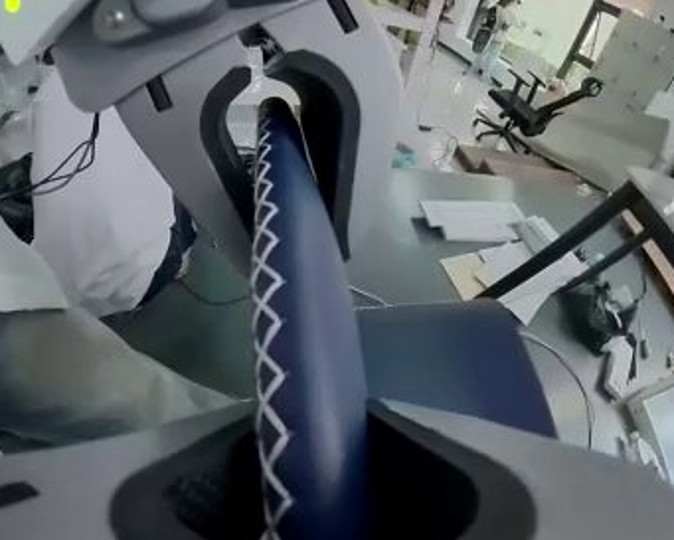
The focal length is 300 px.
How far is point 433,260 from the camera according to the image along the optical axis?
47.51 inches

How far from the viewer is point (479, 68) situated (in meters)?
3.705

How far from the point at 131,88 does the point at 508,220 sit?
5.397 ft

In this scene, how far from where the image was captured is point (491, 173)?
198.3 centimetres

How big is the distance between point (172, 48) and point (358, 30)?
62 mm

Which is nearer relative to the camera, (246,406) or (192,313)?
(246,406)

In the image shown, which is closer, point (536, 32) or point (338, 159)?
point (338, 159)

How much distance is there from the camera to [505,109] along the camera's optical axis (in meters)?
2.410

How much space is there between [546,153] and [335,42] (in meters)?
3.433

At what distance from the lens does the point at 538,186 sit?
5.898 feet

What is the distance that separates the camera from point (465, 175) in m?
1.665

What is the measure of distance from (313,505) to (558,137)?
11.659ft

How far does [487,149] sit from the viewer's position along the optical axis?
7.819ft

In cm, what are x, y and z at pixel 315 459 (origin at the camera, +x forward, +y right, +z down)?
(7.3, -0.5, 5.1)

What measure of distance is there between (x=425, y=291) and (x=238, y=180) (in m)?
1.079

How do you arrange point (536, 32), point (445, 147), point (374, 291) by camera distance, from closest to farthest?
point (374, 291), point (445, 147), point (536, 32)

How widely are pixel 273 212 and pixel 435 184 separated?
1.588m

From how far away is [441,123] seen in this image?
8.855 feet

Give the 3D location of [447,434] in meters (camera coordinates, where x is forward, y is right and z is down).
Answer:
(0.076, 0.031, 0.046)

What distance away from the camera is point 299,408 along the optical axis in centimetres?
7.9

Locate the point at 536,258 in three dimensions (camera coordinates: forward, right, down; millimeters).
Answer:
(689, 512, -25)

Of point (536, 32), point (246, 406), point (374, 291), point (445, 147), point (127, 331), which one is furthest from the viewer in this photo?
point (536, 32)
